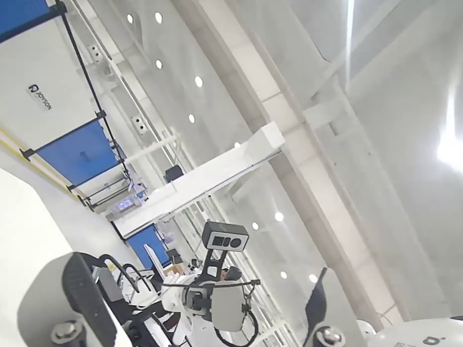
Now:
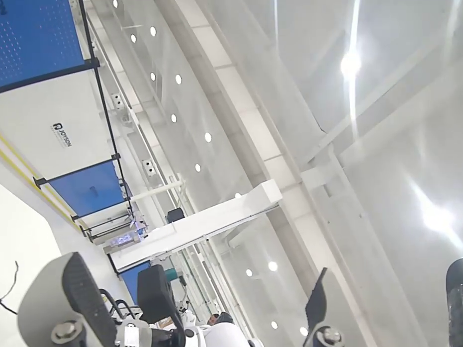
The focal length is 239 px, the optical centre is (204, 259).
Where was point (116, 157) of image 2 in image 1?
[102, 115]
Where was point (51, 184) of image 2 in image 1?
[39, 154]
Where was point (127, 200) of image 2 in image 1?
[121, 162]
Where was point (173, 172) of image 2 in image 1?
[165, 126]
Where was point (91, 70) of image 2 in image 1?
[59, 18]
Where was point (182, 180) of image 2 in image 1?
[176, 134]
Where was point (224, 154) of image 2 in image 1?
[218, 100]
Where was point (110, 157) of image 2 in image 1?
[95, 116]
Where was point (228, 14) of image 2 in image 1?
out of view
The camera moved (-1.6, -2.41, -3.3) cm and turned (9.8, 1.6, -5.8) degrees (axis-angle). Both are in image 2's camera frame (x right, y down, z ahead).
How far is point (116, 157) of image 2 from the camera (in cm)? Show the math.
In image 1: (102, 115)
Lens distortion: small
With the camera's turn undone = (102, 115) rotated by (-9.8, -1.6, 5.8) degrees = (115, 156)
Shift in x = 115 - 116 = -1 px, too small to triangulate
Depth: about 318.1 cm
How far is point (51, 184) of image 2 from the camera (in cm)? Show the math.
In image 1: (39, 154)
Lens distortion: too large to triangulate
Depth: about 308.1 cm
